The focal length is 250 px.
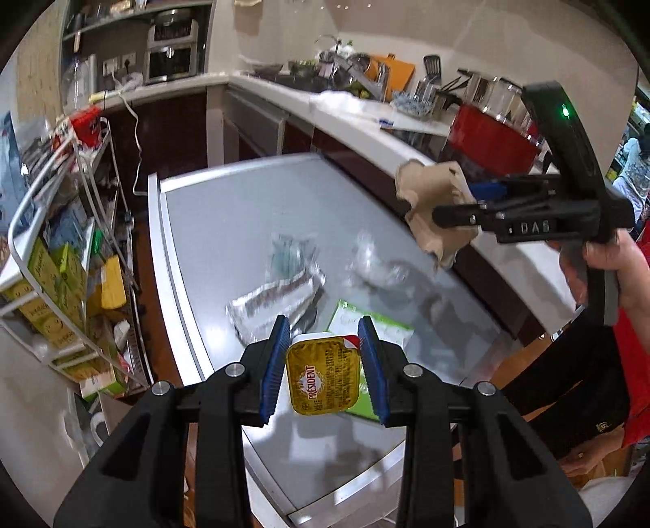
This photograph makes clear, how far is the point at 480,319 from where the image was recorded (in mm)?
304

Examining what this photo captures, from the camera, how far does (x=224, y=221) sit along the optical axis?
0.345m

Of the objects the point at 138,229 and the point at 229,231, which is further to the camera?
the point at 138,229

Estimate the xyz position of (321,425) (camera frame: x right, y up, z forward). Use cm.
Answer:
(-0.1, -14.4, 19.2)

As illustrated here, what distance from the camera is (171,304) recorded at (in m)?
0.223

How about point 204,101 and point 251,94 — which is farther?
point 204,101

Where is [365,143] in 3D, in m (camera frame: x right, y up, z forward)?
(0.074, 0.209, 0.387)

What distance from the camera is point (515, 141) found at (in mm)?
298

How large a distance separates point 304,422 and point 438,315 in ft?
0.696

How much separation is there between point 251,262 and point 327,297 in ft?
0.342

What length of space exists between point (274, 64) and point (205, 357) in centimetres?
118.9

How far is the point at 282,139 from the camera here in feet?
2.105

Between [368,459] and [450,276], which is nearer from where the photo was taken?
[368,459]

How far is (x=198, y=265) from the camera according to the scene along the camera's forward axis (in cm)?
28.5

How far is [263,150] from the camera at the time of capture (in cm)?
75.4

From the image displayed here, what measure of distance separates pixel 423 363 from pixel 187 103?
136.7 centimetres

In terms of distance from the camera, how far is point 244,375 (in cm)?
7.5

